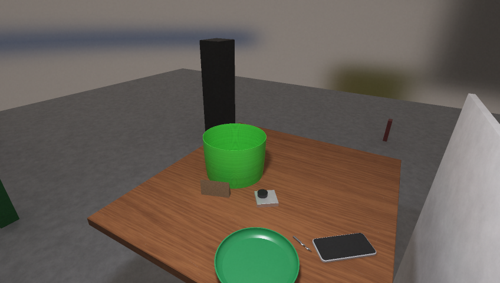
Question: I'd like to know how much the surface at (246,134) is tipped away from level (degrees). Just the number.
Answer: 89

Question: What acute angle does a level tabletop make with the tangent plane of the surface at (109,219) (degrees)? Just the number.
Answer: 0

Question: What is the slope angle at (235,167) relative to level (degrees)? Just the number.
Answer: 88

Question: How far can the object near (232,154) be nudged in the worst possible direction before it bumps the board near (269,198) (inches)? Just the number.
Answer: 1.8

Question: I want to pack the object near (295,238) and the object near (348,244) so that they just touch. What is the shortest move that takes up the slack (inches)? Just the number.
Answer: 0.5

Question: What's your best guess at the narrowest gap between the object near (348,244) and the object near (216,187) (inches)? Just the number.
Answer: 11.5

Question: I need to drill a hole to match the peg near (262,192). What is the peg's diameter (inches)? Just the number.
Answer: 1.3

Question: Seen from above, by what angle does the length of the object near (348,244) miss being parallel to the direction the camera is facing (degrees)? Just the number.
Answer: 79

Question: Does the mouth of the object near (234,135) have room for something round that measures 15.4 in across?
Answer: no

